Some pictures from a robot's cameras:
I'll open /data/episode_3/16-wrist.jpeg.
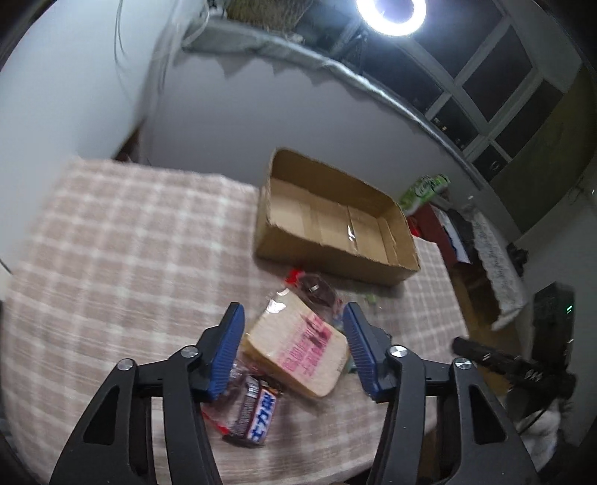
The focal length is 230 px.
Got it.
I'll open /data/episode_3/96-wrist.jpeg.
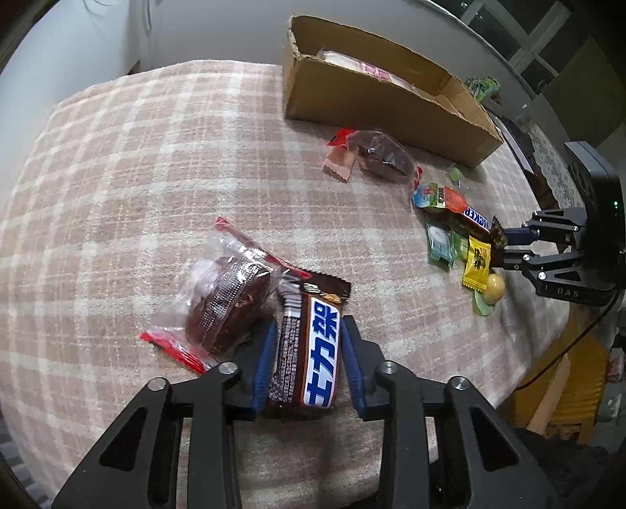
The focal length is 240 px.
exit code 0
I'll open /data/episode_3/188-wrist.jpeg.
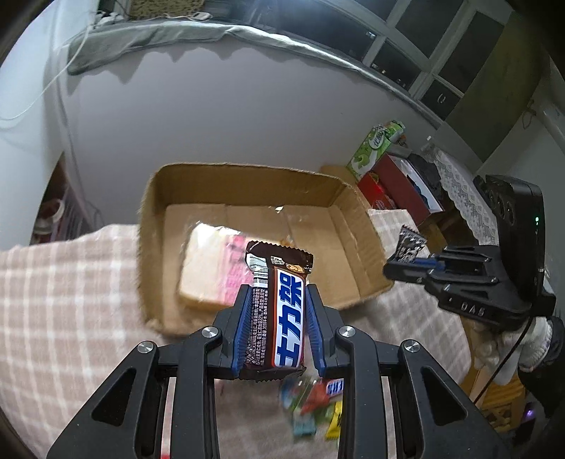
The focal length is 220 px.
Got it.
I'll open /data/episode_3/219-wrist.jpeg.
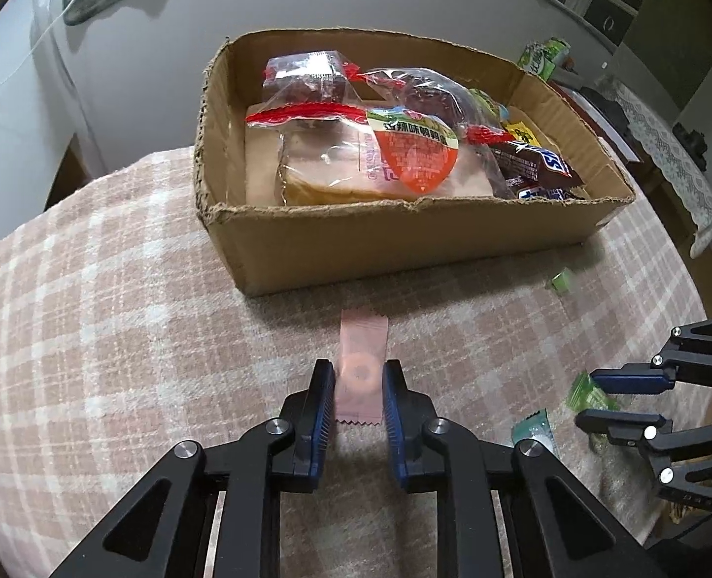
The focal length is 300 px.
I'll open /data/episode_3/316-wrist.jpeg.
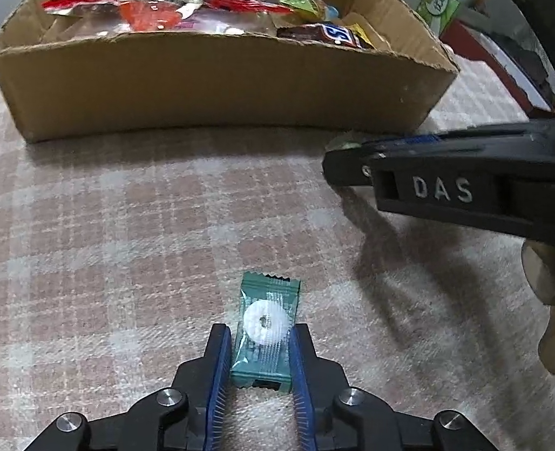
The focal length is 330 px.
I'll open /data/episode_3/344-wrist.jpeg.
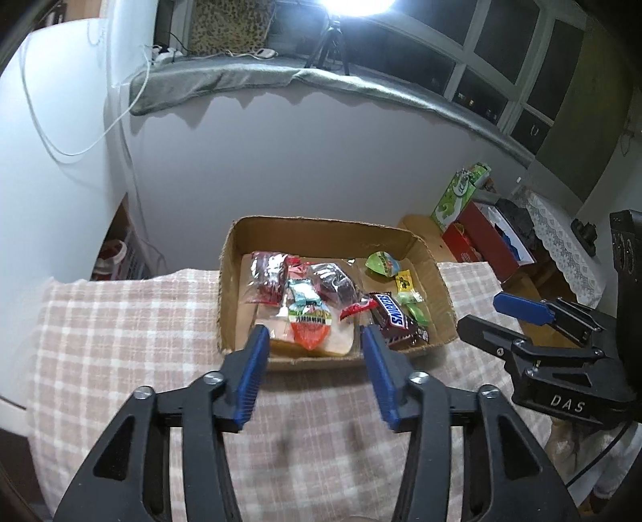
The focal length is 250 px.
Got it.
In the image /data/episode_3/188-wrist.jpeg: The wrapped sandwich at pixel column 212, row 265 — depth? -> About 188 millimeters.
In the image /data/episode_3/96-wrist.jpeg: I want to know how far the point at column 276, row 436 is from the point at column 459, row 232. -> About 205 millimeters.
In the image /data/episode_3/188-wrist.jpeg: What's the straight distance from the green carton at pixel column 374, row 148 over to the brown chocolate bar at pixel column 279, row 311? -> About 873 millimeters.
